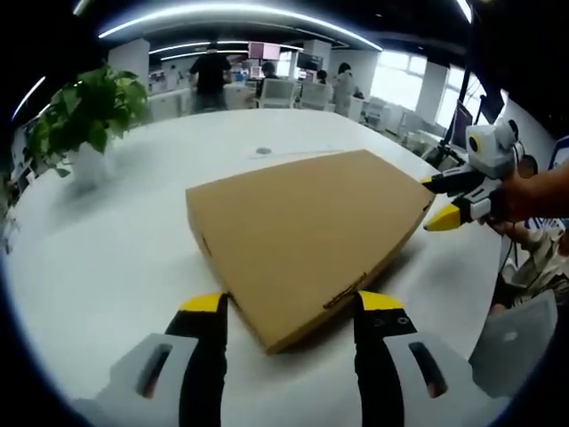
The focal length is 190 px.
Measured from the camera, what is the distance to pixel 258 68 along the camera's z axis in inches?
93.53

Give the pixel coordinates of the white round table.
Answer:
(98,258)

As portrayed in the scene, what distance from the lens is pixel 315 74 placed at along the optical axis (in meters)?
3.002

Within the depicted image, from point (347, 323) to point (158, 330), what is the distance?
20.5 centimetres

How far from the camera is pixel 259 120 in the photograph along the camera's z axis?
70.3 centimetres

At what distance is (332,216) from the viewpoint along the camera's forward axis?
6.11 inches

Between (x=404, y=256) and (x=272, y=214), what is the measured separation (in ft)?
0.754

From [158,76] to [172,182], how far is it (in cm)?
558.3

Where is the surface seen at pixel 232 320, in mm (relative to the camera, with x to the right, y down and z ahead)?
(-60, 110, 162)

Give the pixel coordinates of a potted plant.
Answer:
[89, 111]

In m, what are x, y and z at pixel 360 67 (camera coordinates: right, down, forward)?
(2.131, -4.474, 4.221)

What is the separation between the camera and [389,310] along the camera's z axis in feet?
0.265

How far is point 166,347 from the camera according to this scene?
4.8cm

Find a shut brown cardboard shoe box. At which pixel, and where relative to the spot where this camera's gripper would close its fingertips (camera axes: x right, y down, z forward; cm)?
(307, 231), offset (1.4, -3.6, 1.5)

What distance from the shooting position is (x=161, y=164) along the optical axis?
14.77 inches

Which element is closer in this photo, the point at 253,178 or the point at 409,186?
the point at 253,178

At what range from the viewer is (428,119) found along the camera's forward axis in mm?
3284

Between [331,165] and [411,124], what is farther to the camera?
[411,124]

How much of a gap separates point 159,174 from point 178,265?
258 millimetres

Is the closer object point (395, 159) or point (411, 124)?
point (395, 159)
